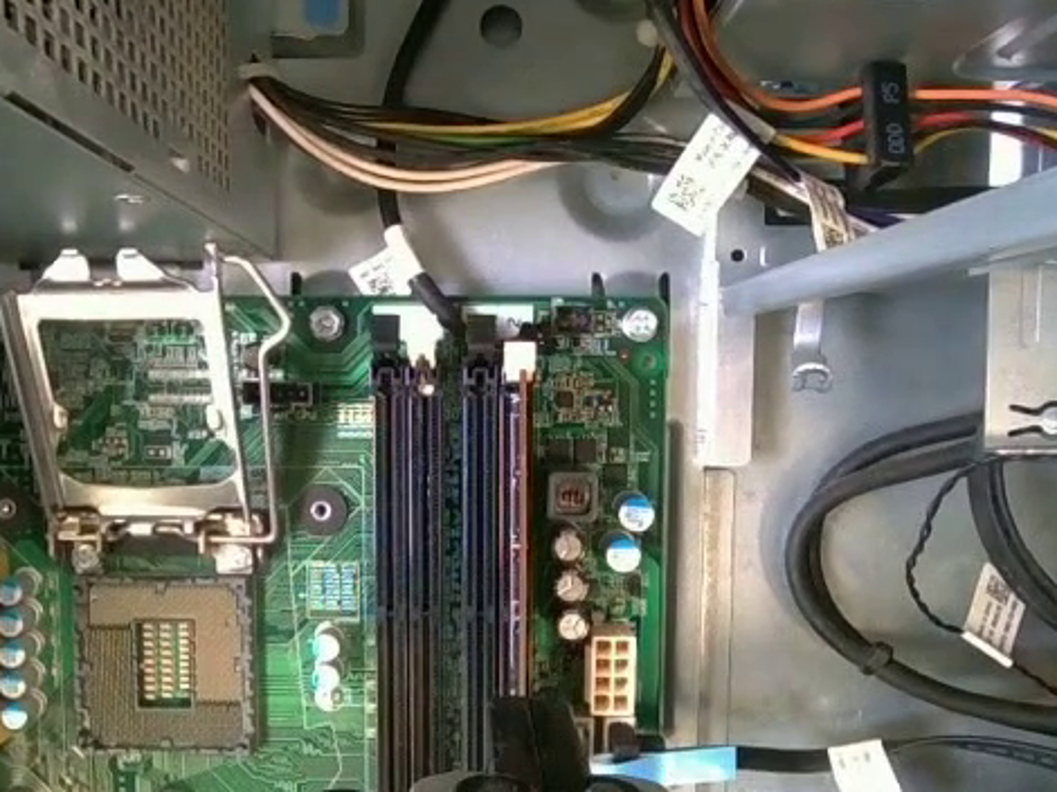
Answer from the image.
With columns numbered from the right edge, is the column shift that would bring the open CPU socket to the centre negative or positive? negative
Would the test x < width / 2 evaluate to true for the open CPU socket? yes
